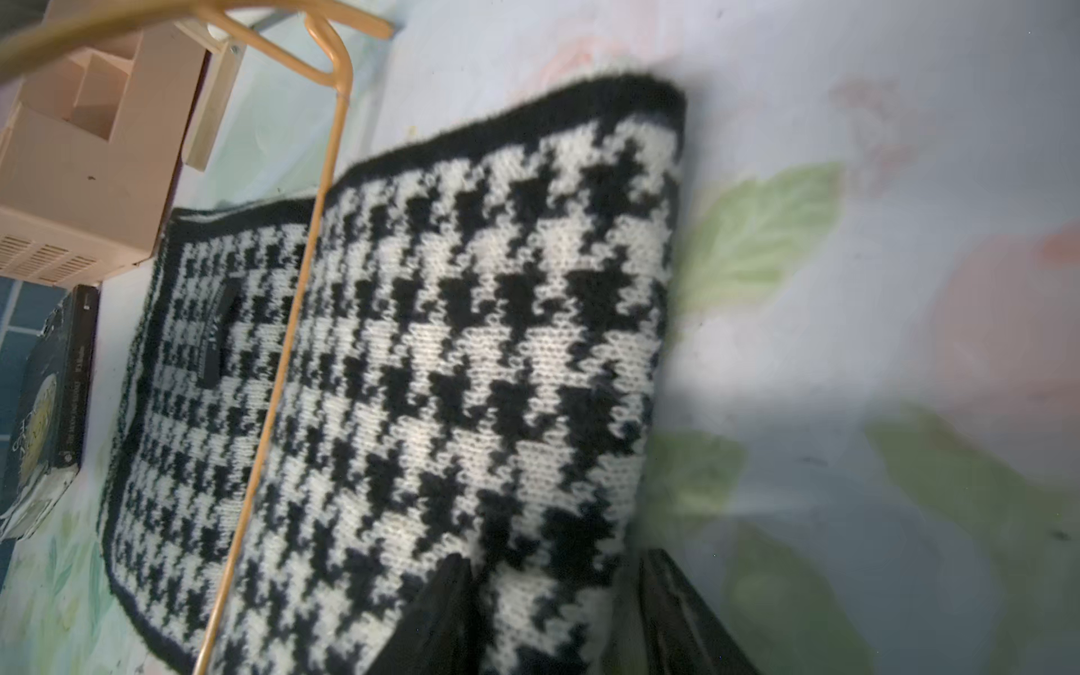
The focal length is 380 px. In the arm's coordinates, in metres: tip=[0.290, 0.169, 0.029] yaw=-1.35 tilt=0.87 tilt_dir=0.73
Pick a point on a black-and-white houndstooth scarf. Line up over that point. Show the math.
Black-and-white houndstooth scarf: at (463, 415)
Where the gripper would land: (548, 567)
Gap right in the image: about -0.024 m
Gap up in the image: about 0.035 m
Image right, in the arm's axes = (cos(yaw), sin(yaw)) = (cos(-1.35), sin(-1.35)) = (0.219, -0.976)
Image up, in the arm's axes = (-sin(yaw), cos(yaw)) = (0.976, 0.219)
Move = gap right * image right + gap up * image up = -0.024 * (0.219, -0.976) + 0.035 * (0.976, 0.219) = (0.029, 0.031) m
Goal = tip + move = (0.290, 0.169) + (0.029, 0.031) = (0.319, 0.200) m
Distance to move = sqrt(0.029^2 + 0.031^2) = 0.042 m
Already lined up (within 0.02 m)? 0.042 >= 0.02, so no
